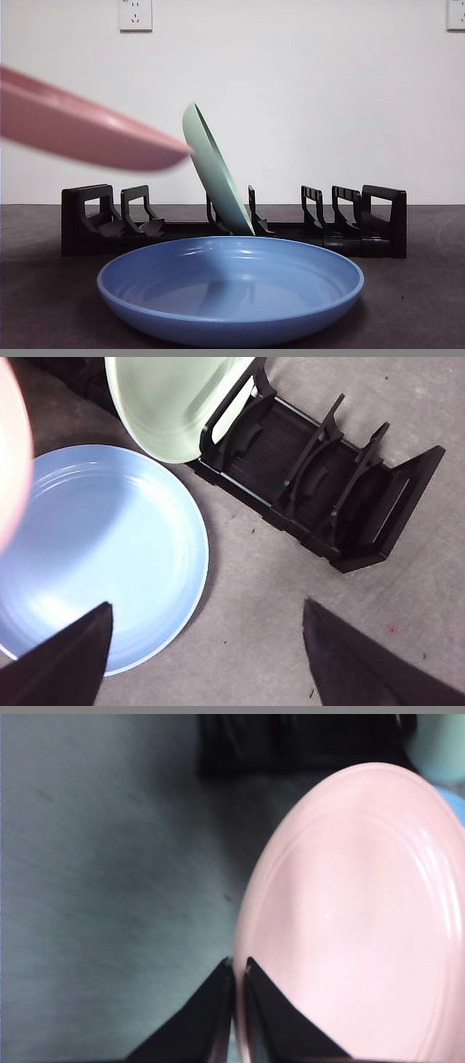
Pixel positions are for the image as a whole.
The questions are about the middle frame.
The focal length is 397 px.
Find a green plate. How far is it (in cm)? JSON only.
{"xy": [179, 374], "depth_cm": 34.8}
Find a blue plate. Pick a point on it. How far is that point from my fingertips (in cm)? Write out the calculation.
Where the fingertips would meet: pixel (210, 614), depth ≈ 12.3 cm
Blue plate: pixel (95, 546), depth ≈ 36.4 cm
Forward = object depth - fingertip depth = 36.4 - 12.3 = 24.1 cm
Right of the fingertips ≈ -10.4 cm
Down from the fingertips ≈ -0.4 cm
Distance = √(forward² + right² + down²) = √(24.1² + (-10.4)² + (-0.4)²) = 26.3 cm
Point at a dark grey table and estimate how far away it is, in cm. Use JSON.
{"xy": [413, 397], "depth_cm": 45.0}
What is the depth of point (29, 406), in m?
0.396
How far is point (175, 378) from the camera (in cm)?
34.3
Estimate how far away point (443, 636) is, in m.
0.380
